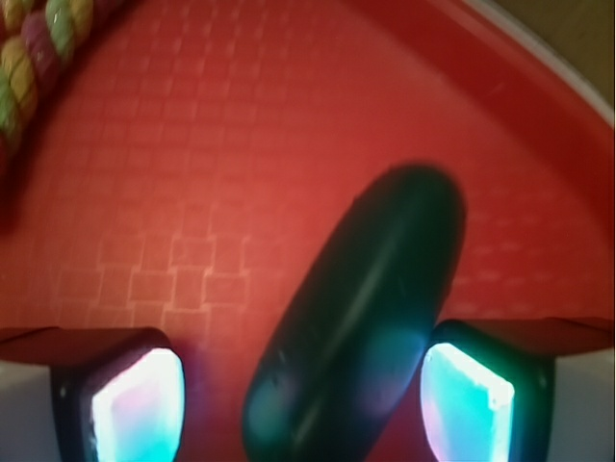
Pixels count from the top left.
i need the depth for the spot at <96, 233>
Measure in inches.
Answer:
I'd say 3.2 inches.
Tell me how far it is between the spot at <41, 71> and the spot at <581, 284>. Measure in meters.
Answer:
0.165 meters
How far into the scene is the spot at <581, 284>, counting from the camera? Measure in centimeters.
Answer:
About 8.3 centimeters from the camera.
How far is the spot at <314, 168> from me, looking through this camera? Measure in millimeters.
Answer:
I'd estimate 89 millimeters.
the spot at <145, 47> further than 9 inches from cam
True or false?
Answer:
false
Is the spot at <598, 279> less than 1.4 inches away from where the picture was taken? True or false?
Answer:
false
